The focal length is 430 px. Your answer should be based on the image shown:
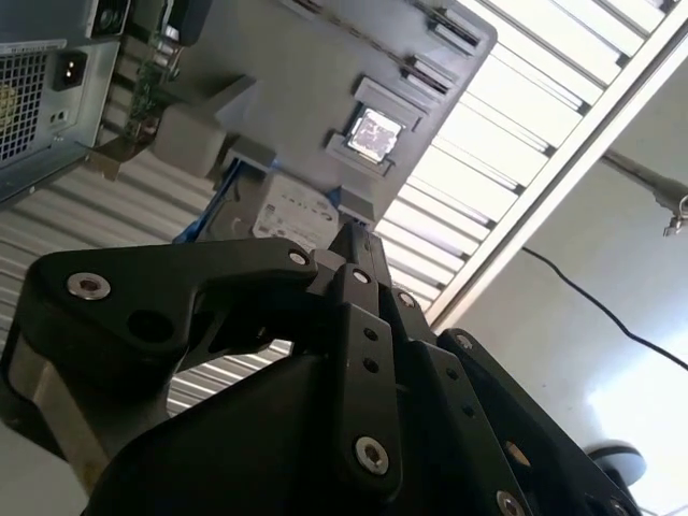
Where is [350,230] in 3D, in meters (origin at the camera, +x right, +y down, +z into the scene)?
(0.003, -0.010, 0.154)

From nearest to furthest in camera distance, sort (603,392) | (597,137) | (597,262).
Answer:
1. (597,137)
2. (597,262)
3. (603,392)

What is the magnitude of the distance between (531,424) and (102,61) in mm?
362

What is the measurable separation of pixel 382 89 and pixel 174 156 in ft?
0.56

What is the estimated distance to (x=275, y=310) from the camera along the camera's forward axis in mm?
107

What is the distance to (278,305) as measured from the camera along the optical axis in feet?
0.35

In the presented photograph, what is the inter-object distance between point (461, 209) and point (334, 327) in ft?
1.04

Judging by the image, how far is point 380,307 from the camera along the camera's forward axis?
0.395 feet

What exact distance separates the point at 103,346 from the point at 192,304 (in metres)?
0.02

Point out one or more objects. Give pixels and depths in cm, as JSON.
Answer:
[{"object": "small square chip", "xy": [374, 132], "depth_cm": 32.9}]

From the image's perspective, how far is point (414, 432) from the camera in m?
0.08

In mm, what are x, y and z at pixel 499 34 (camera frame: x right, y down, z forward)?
(115, -164, 310)

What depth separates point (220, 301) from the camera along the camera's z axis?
0.301 feet

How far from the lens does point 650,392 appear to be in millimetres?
1660

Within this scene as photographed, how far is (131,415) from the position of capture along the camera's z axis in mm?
67

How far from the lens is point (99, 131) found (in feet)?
1.14

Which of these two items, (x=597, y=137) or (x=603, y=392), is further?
(x=603, y=392)
